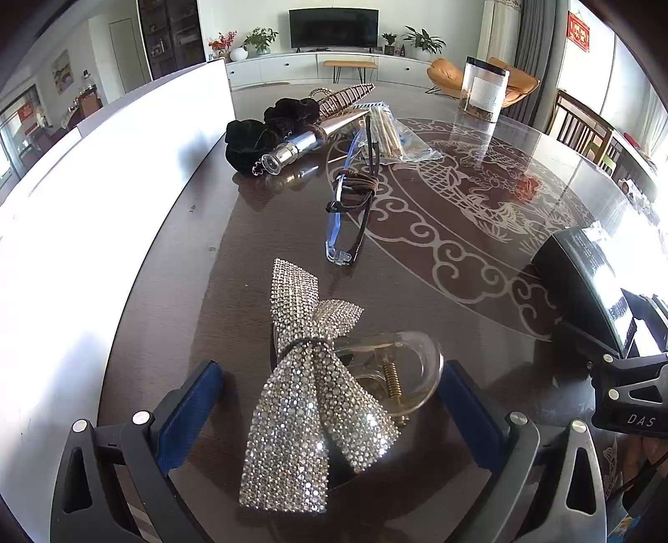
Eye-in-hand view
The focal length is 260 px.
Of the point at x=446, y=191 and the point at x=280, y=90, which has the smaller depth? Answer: Looking at the point at x=446, y=191 and the point at x=280, y=90, what sits nearer the lens is the point at x=446, y=191.
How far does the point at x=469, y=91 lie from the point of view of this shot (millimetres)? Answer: From the viewpoint of this photo, the point at x=469, y=91 is 323 millimetres away.
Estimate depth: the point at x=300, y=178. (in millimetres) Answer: The z-distance from the camera to the point at x=300, y=178 is 218 millimetres.
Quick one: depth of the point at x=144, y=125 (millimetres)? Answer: The range from the camera to the point at x=144, y=125 is 137 millimetres.
